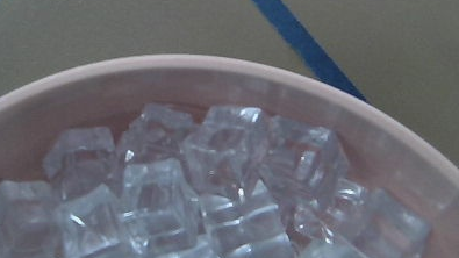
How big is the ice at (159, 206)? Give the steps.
Real span ≈ 2.9 cm
Endpoints: (152, 163), (168, 251)
Span in pixels = √((168 - 152)² + (251 - 163)²) = 89 px
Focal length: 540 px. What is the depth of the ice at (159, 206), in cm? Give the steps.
Depth = focal length × real span / span in pixels = 540 × 2.9 / 89 = 17.6 cm
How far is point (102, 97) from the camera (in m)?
0.166
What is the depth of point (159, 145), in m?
0.185
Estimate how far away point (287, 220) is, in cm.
17.5
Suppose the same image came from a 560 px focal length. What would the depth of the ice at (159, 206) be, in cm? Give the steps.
Depth = focal length × real span / span in pixels = 560 × 2.9 / 89 = 18.2 cm
